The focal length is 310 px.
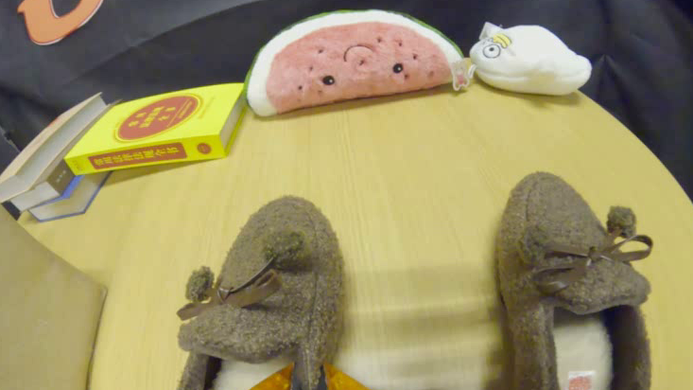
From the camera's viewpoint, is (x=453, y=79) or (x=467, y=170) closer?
(x=467, y=170)

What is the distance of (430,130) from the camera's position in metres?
0.349

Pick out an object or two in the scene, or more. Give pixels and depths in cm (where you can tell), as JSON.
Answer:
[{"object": "watermelon plush", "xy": [355, 63], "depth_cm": 35.2}, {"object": "white plush", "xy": [530, 60], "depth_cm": 32.7}, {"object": "box", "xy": [13, 342]}, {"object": "tabletop", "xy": [425, 172], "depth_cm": 28.7}]

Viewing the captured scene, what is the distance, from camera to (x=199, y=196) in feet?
1.031

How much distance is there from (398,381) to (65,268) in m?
0.291

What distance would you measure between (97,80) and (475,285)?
88.4cm

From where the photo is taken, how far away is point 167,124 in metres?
0.351

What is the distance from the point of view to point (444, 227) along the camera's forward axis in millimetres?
229

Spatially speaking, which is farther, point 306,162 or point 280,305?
point 306,162

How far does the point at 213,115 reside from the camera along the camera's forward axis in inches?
14.28

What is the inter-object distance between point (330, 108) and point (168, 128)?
22.7 centimetres

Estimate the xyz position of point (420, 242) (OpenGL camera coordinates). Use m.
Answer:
(0.056, -0.040, -0.222)

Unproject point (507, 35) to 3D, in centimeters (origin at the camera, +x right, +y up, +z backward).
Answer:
(24.9, 29.0, -35.2)

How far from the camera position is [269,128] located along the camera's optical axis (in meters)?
0.405

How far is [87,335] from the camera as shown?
0.556 ft

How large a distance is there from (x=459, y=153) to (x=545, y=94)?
258mm

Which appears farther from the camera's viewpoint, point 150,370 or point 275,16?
point 275,16

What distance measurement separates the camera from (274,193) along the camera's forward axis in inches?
11.60
